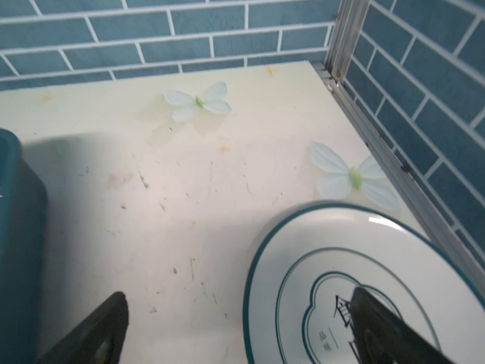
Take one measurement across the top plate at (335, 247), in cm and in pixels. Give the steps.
Real size ≈ 17.4 cm
Edges: (246, 283), (468, 283)
Apparent size = 468 − 246 = 222 px
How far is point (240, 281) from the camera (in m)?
0.199
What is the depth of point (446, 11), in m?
0.257
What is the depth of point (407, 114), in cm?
32.1
